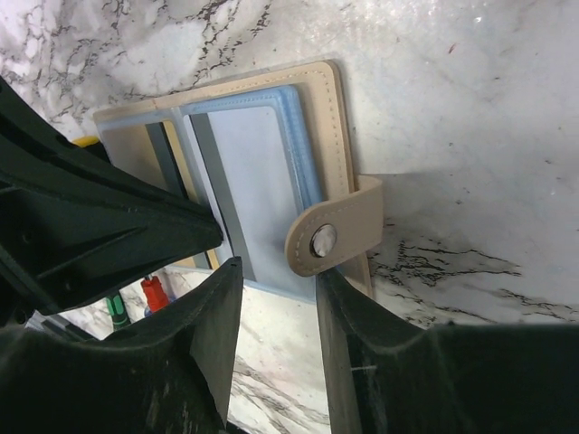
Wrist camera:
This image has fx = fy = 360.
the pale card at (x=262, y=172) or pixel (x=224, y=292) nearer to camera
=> pixel (x=224, y=292)
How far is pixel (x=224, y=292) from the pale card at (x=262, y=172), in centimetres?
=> 5.3 centimetres
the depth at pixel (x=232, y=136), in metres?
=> 0.144 metres
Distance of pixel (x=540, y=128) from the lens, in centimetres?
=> 9.3 centimetres
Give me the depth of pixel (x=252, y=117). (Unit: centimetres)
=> 13.3 centimetres
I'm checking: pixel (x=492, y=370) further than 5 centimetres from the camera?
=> nope
